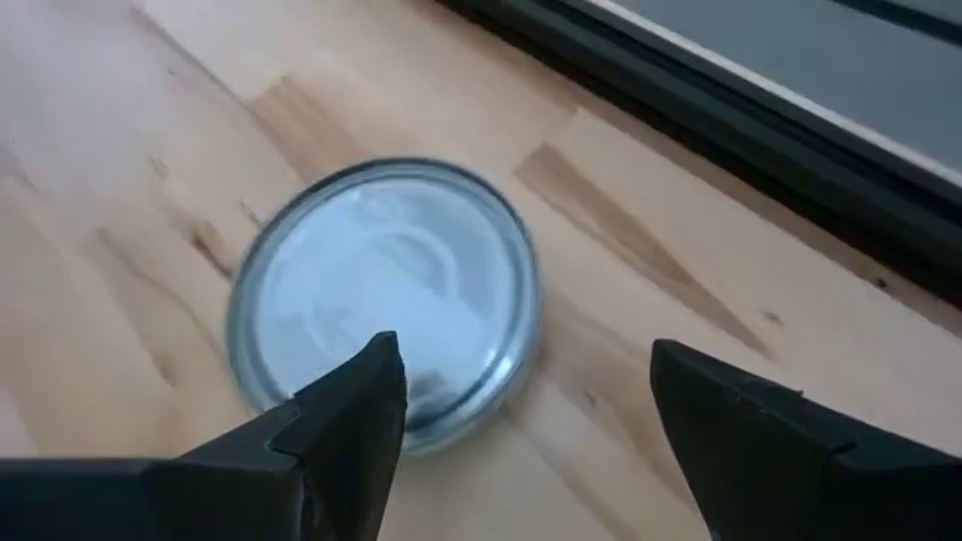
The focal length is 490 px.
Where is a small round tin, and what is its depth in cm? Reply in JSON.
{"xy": [393, 253], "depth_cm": 13.8}
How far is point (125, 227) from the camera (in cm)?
19.6
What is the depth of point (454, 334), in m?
0.126
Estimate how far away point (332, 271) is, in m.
0.138
